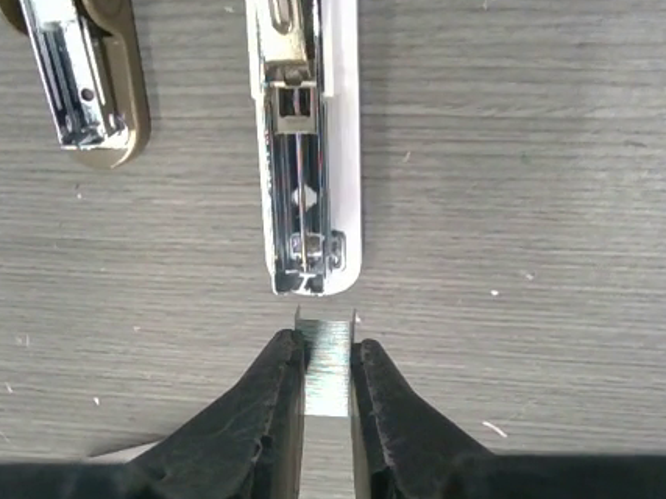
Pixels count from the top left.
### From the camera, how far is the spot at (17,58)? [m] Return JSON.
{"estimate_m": 0.208}

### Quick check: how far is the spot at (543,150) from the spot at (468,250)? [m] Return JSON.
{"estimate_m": 0.037}

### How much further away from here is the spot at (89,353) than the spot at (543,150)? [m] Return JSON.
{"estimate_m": 0.046}

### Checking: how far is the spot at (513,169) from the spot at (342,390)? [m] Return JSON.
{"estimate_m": 0.090}

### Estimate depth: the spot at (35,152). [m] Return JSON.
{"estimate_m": 0.217}

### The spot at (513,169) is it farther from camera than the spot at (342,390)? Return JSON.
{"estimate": true}

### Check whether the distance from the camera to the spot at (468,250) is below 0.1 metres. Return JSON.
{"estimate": false}

